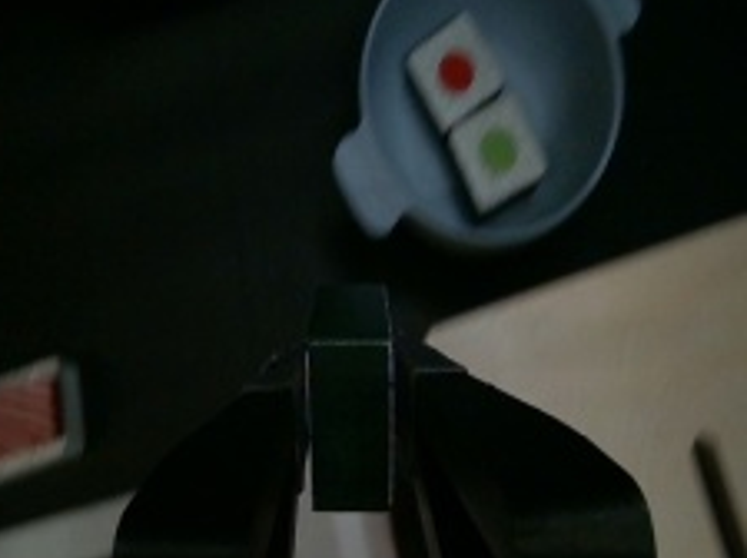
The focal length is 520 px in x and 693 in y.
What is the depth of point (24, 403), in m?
0.259
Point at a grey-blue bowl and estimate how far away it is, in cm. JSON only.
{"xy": [552, 21], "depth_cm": 27.1}
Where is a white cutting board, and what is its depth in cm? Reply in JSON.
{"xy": [642, 353], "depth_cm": 26.6}
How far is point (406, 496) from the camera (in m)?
0.260
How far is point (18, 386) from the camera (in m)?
0.261
